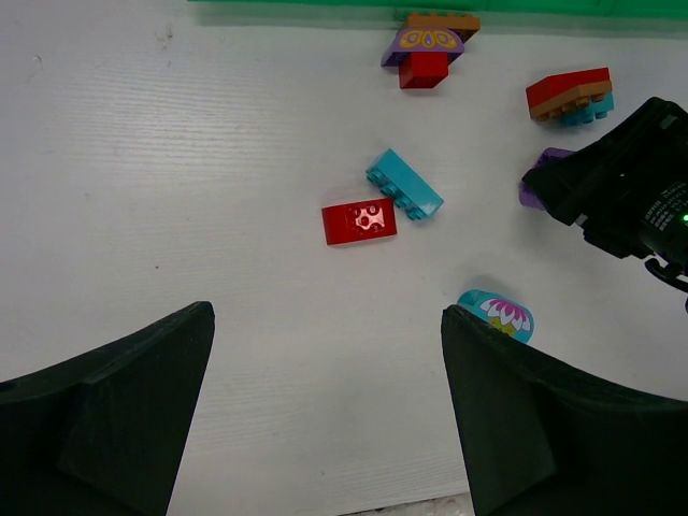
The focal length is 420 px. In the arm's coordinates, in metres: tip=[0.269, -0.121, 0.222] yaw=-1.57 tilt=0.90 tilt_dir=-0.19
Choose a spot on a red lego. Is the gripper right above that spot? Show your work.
Red lego: at (359, 221)
Where the gripper would land: (275, 283)
Error right in the picture ≈ 0.066 m
Error up in the picture ≈ 0.051 m
Picture right, in the arm's axes = (cos(yaw), sin(yaw)) = (cos(-1.57), sin(-1.57)) = (0.001, -1.000)
Picture up, in the arm's axes = (-sin(yaw), cos(yaw)) = (1.000, 0.001)
Move = error right × picture right + error up × picture up = 0.066 × (0.001, -1.000) + 0.051 × (1.000, 0.001) = (0.051, -0.066) m
Goal = tip + move = (0.269, -0.121) + (0.051, -0.066) = (0.320, -0.187) m
Distance to move = √(0.051² + (-0.066)²) = 0.083 m
Lined up (within 0.02 m)? 0.083 ≥ 0.02, so no
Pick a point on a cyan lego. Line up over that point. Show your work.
Cyan lego: at (404, 185)
Where the gripper would land: (275, 283)
Error right in the picture ≈ 0.099 m
Error up in the picture ≈ 0.079 m
Picture right, in the arm's axes = (cos(yaw), sin(yaw)) = (cos(-1.57), sin(-1.57)) = (0.001, -1.000)
Picture up, in the arm's axes = (-sin(yaw), cos(yaw)) = (1.000, 0.001)
Move = error right × picture right + error up × picture up = 0.099 × (0.001, -1.000) + 0.079 × (1.000, 0.001) = (0.079, -0.099) m
Goal = tip + move = (0.269, -0.121) + (0.079, -0.099) = (0.348, -0.220) m
Distance to move = √(0.079² + (-0.099)²) = 0.127 m
Lined up to begin with (within 0.02 m)? 0.127 ≥ 0.02, so no
